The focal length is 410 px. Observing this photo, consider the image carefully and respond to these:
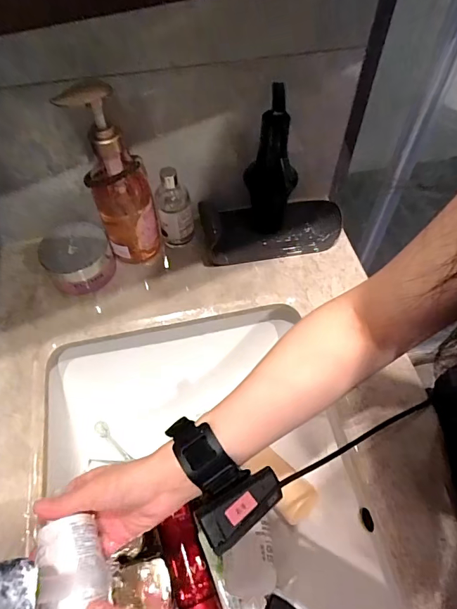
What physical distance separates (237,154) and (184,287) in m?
0.190

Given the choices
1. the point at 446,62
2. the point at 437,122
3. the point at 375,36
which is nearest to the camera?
the point at 375,36

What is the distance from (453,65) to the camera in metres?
0.555

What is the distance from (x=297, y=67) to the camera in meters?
0.455

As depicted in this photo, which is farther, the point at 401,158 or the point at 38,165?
the point at 401,158

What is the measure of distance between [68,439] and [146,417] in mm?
108

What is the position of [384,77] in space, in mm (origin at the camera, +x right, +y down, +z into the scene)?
(203, -296, 533)

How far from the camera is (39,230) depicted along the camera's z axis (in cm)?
57.2

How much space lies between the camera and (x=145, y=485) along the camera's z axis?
1.065 ft

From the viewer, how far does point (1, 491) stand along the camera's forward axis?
405mm

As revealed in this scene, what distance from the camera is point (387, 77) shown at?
53.6cm

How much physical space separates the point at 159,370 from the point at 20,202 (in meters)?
0.290

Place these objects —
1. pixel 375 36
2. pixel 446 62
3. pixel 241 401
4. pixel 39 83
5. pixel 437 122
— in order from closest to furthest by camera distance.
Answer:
pixel 241 401 → pixel 39 83 → pixel 375 36 → pixel 446 62 → pixel 437 122

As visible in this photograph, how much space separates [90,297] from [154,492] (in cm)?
28.5

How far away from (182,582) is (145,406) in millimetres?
224

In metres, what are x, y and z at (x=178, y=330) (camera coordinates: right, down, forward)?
(-0.065, 0.033, 0.530)

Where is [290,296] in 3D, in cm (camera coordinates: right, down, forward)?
(8.0, -1.1, 53.3)

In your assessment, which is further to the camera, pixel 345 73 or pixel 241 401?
pixel 345 73

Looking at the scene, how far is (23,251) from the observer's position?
579 mm

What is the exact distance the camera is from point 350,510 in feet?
1.523

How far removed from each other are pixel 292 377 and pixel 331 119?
0.360m

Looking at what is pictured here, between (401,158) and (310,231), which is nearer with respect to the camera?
(310,231)

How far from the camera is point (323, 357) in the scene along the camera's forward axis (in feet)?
1.062
